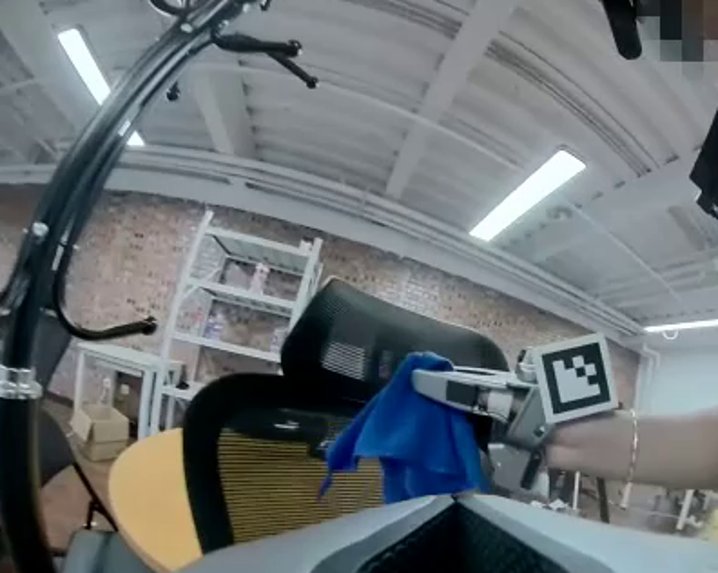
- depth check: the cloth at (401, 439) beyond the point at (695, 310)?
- no
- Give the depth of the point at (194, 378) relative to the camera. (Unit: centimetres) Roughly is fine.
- ~254 centimetres
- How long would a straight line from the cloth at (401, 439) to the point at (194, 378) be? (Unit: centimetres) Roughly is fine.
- ~292 centimetres
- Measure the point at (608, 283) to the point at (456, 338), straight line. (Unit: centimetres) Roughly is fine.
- ~363 centimetres
